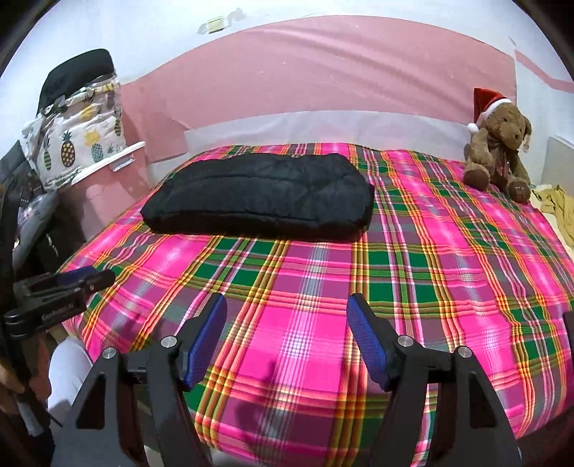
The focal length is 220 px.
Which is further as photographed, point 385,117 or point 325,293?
point 385,117

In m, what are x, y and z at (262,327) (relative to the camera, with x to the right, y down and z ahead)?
(-0.028, 0.108, 0.262)

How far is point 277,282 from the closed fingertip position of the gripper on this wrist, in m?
0.201

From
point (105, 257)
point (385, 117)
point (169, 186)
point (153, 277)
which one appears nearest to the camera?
point (153, 277)

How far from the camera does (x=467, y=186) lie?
56.2 centimetres

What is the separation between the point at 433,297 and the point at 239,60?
1.107 metres

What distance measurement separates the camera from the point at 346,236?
1.266ft

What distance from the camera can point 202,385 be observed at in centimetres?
19.7

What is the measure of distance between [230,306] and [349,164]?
15.83 inches

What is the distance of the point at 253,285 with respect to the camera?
325 mm

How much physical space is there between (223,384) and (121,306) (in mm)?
228

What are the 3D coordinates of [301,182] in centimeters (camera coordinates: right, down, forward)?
(3.2, -10.9, 40.1)

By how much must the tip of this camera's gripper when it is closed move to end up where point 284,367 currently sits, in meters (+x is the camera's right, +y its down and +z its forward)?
(-0.001, 0.102, 0.087)

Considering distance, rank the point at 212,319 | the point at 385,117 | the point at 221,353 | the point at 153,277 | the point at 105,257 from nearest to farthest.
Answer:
the point at 212,319 → the point at 221,353 → the point at 153,277 → the point at 105,257 → the point at 385,117

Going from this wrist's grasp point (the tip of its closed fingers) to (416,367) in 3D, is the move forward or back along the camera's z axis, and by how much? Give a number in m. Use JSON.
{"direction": "back", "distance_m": 0.070}

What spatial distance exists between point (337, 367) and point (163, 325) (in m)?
0.236

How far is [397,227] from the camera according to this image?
41.5 centimetres

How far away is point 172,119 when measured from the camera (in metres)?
0.997

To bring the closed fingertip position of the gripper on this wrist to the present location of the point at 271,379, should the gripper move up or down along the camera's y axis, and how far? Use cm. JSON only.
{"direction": "down", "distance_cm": 11.2}

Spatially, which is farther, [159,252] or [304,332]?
[159,252]

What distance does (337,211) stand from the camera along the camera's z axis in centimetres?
36.8

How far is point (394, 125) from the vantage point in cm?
75.3

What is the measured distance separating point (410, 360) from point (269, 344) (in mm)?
205

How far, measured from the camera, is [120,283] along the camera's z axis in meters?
0.323

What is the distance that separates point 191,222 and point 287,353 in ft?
1.068

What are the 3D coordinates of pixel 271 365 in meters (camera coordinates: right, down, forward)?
(-0.015, 0.138, 0.218)

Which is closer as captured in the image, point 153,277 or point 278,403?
point 278,403
